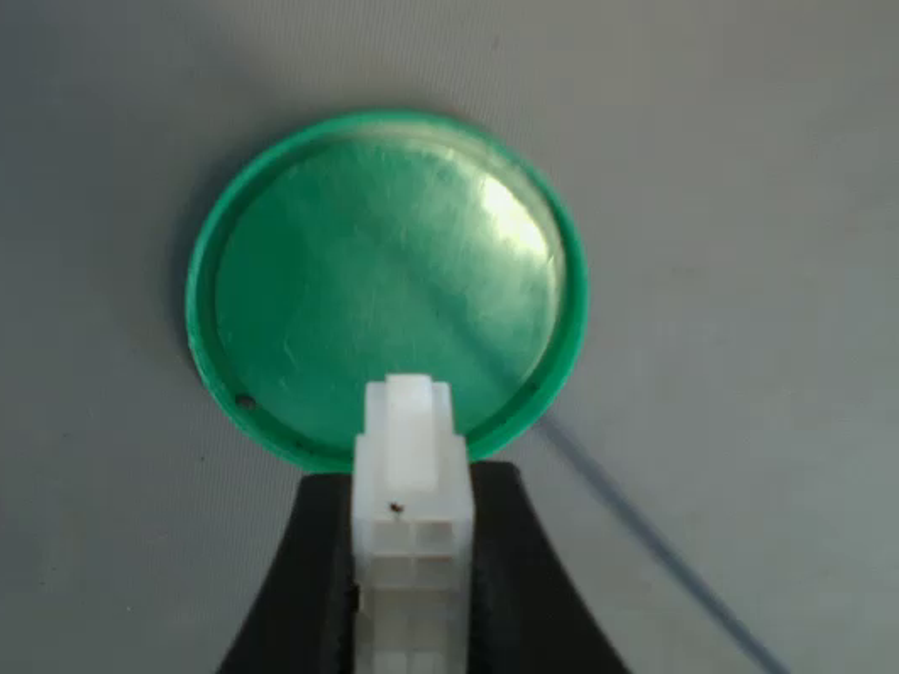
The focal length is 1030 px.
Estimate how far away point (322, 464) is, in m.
0.228
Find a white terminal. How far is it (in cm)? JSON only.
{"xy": [412, 517], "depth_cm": 9.8}
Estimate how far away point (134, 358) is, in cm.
22.0
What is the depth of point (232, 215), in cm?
21.1
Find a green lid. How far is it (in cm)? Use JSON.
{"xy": [385, 243], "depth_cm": 21.6}
